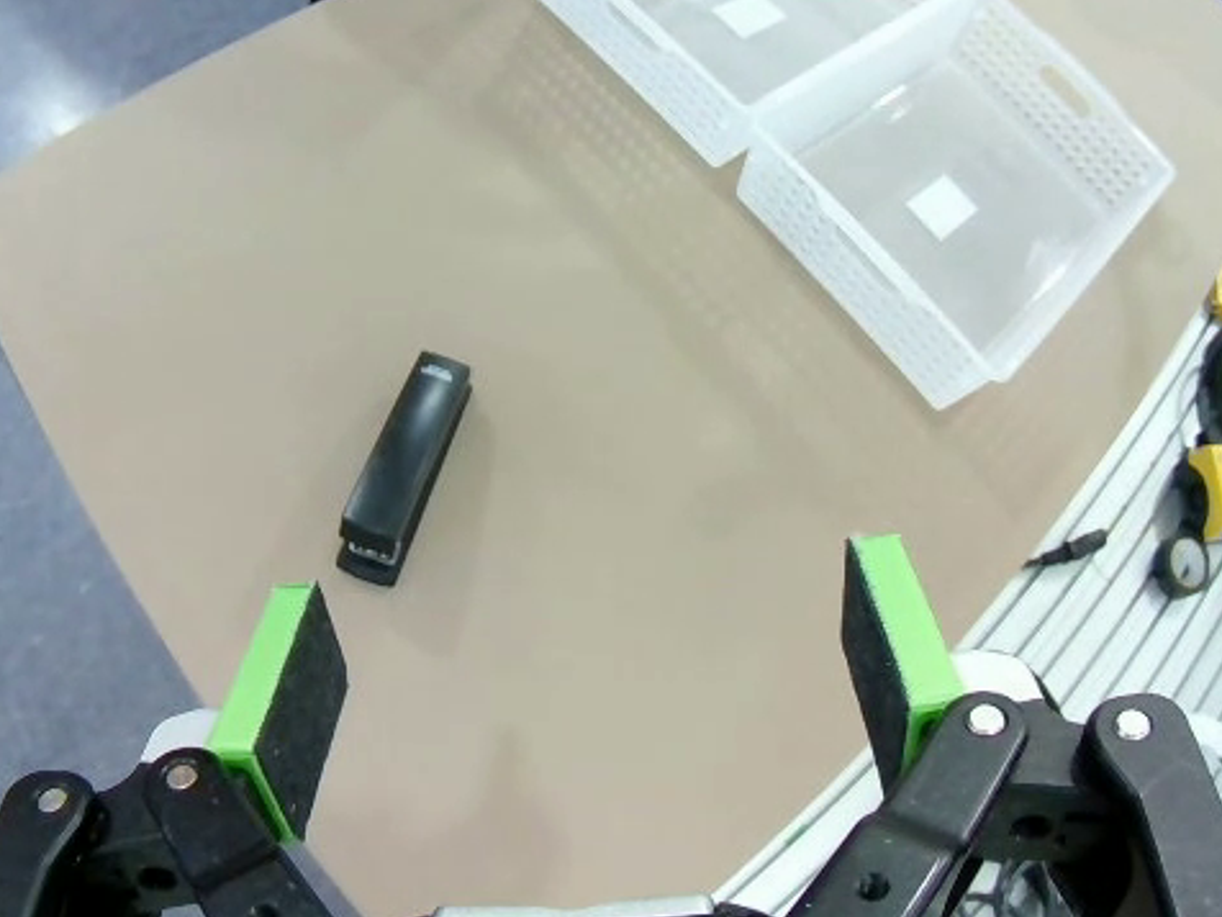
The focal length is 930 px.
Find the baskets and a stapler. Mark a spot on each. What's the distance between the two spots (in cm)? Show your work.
Baskets: pixel (953, 196), depth ~ 61.1 cm
Stapler: pixel (406, 466), depth ~ 44.5 cm
Offset across the image ~ 40.5 cm
Depth offset = 61.1 - 44.5 = 16.6 cm
Straight-line distance = sqrt(offset across the image**2 + depth offset**2) = sqrt(40.5**2 + 16.6**2) = 43.8 cm
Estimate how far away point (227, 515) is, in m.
0.474
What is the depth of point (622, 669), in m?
0.453
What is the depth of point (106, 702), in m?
1.228
